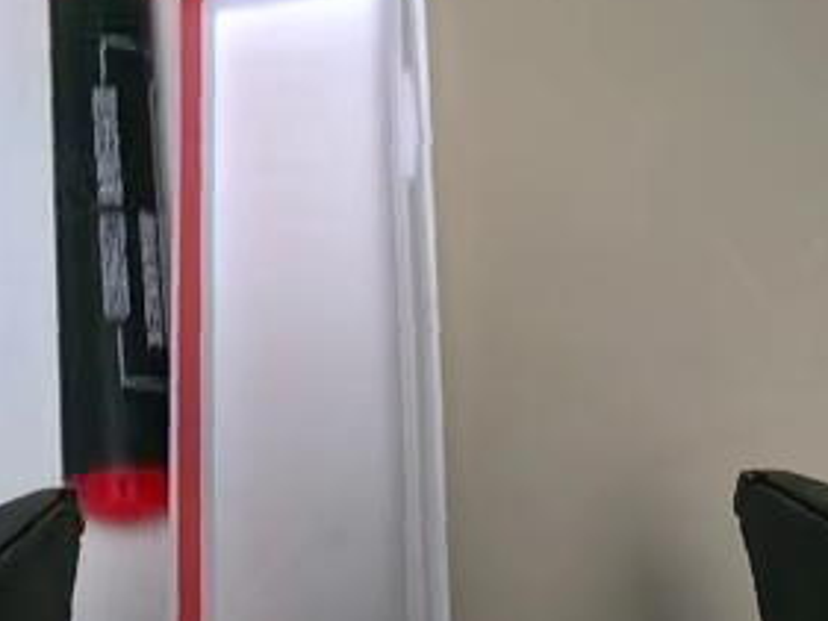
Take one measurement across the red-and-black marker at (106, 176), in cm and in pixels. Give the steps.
Physical size ≈ 1.6 cm
Opposite edges: (57, 178), (155, 175)
Apparent size = √((155 − 57)² + (178 − 175)²) = 98 px
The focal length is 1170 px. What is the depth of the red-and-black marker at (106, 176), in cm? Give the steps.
Depth = focal length × physical size ÷ apparent size = 1170 × 1.6 ÷ 98 = 19.1 cm
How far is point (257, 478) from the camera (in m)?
0.182
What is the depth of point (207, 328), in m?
0.189
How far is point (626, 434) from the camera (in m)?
0.176
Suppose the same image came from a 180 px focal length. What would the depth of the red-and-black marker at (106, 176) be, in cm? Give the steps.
Depth = focal length × physical size ÷ apparent size = 180 × 1.6 ÷ 98 = 2.9 cm
